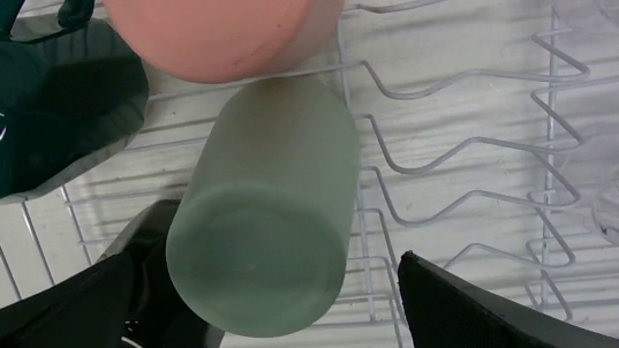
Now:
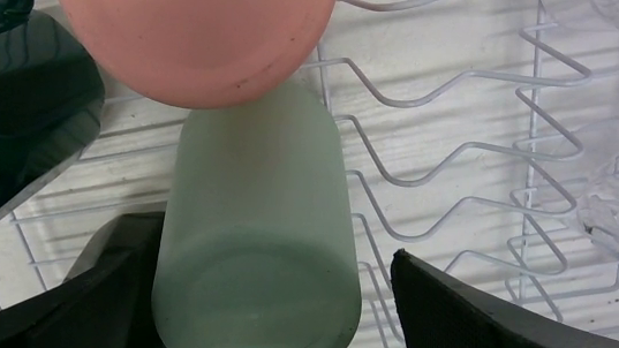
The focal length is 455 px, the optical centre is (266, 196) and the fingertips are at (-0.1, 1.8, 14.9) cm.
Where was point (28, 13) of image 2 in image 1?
[88, 19]
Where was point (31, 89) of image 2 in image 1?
[86, 80]
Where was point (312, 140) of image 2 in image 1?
[318, 125]
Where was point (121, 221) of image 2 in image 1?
[156, 206]
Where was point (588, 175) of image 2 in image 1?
[600, 180]
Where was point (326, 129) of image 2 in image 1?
[339, 119]
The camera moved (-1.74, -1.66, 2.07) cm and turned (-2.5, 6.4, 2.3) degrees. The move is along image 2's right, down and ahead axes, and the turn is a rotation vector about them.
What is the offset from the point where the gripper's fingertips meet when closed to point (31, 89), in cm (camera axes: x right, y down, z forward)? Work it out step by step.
Same point in image 1: (86, 80)
Lens distortion: small
Corrected for the turn = (86, 80) rotated by (2.5, -6.4, -2.3) degrees = (16, 61)
Shift in y = 61 - 89 = -28 px
Pixels from centre = 61 - 196 = -135 px
Depth = (focal length × move down - pixels from centre × move ahead) / shift = (455 × (-1.66) - (-135) × 2.07) / (-28) = (-755.3 - (-279.45)) / (-28) = -475.85 / (-28) = 17.0 cm
Right of the camera = (x - centre x) × depth / focal length = (31 - 266) × 17.0 / 455 = -8.8 cm
Down from the camera = (y - centre y) × depth / focal length = (89 - 196) × 17.0 / 455 = -4.0 cm
From the fingertips = (right, down, depth) - fingertips = (-8.8, -4.0, 17.0) - (-0.1, 1.8, 14.9) = (-8.7, -5.8, 2.1) cm
Between the fingers? no
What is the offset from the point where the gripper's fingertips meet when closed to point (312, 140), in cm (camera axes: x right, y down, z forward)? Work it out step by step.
Same point in image 1: (318, 125)
Lens distortion: small
Corrected for the turn = (318, 125) rotated by (2.5, -6.4, -2.3) degrees = (264, 104)
Shift in x = 264 - 312 = -48 px
Pixels from centre = 264 - 266 = -2 px
Depth = (focal length × move right - pixels from centre × move ahead) / shift = (455 × (-1.74) - (-2) × 2.07) / (-48) = (-791.7 - (-4.14)) / (-48) = -787.56 / (-48) = 16.4 cm
Right of the camera = (x - centre x) × depth / focal length = (312 - 266) × 16.4 / 455 = 1.7 cm
Down from the camera = (y - centre y) × depth / focal length = (140 - 196) × 16.4 / 455 = -2.0 cm
From the fingertips = (right, down, depth) - fingertips = (1.7, -2.0, 16.4) - (-0.1, 1.8, 14.9) = (1.8, -3.8, 1.5) cm
Between the fingers? no
